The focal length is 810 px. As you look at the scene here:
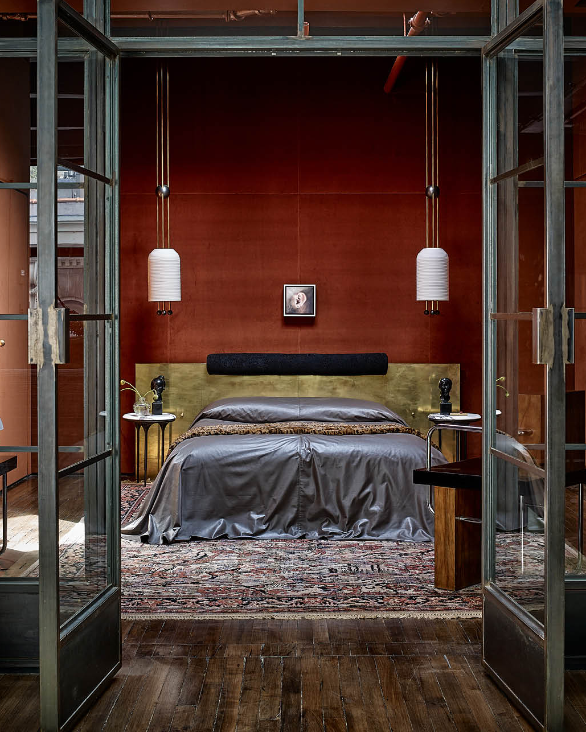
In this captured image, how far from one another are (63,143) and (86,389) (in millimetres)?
780

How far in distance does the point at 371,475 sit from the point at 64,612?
2.64 meters

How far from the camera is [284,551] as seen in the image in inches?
178

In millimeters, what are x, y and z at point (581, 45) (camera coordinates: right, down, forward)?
(985, -1095, 2756)

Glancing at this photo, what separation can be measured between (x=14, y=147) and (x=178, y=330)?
406 centimetres

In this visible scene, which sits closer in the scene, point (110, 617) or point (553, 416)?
point (553, 416)

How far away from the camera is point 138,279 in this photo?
264 inches

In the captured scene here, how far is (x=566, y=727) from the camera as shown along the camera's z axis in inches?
92.9

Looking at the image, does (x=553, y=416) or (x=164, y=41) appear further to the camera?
(x=164, y=41)

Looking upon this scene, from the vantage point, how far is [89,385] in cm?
268

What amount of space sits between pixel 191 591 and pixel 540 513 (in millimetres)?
1901

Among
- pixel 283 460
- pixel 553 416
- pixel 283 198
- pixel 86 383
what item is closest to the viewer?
pixel 553 416

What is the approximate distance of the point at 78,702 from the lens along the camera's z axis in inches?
95.7

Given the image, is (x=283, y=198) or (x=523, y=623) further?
(x=283, y=198)

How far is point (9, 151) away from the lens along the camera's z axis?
2.68m

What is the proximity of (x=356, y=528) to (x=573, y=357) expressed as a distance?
8.85 ft

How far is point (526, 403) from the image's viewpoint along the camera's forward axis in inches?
101

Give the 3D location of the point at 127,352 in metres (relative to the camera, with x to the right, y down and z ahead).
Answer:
(-1.37, -0.11, 6.71)

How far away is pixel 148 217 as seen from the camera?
6.69 meters

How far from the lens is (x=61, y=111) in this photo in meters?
2.38

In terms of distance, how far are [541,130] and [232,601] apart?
238 centimetres

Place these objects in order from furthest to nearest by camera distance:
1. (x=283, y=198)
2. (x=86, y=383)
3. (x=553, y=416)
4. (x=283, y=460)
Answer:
(x=283, y=198) > (x=283, y=460) > (x=86, y=383) > (x=553, y=416)

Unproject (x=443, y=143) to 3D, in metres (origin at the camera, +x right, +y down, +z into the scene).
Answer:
(1.24, -1.83, 6.64)
